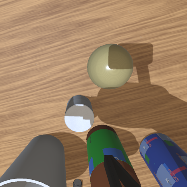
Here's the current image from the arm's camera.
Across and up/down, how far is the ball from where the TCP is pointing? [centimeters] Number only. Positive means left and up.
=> [-5.5, 4.5]
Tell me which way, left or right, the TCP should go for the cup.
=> left
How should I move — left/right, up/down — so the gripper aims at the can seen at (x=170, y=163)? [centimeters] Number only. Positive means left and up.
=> [-12.9, -6.7]
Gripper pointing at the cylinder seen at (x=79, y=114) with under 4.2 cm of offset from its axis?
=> yes
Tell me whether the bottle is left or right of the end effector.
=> right
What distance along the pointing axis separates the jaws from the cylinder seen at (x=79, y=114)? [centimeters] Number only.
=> 10.6
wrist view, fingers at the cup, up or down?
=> down
